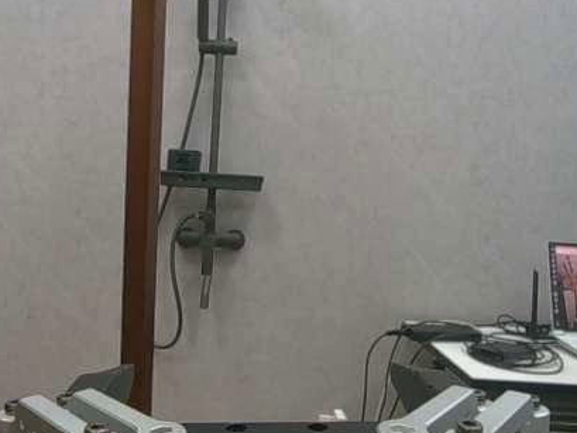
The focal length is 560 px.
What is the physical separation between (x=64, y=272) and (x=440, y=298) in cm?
113.0

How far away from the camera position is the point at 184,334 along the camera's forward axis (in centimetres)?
164.0

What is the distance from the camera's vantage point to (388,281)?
1.677m

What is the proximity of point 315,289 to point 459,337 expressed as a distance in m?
0.432

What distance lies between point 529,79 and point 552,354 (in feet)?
2.615

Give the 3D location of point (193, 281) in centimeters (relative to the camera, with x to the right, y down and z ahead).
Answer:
(-28.1, 19.4, 162.8)

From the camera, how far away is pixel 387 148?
166.1cm

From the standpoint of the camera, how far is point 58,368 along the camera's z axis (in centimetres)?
161.4

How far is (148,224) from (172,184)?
2.294 feet

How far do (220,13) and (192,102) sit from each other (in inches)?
10.00

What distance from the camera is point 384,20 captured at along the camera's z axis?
1.646 meters

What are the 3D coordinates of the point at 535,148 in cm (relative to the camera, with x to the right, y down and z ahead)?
(71.3, -19.4, 169.2)

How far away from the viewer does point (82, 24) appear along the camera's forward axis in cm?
158.5

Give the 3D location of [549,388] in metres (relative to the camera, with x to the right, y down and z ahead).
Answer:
(0.530, 0.353, 1.162)

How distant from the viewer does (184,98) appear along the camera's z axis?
5.286 ft

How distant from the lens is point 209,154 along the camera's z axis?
157.0 cm

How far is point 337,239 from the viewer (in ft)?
5.450

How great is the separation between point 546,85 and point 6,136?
1.581 meters
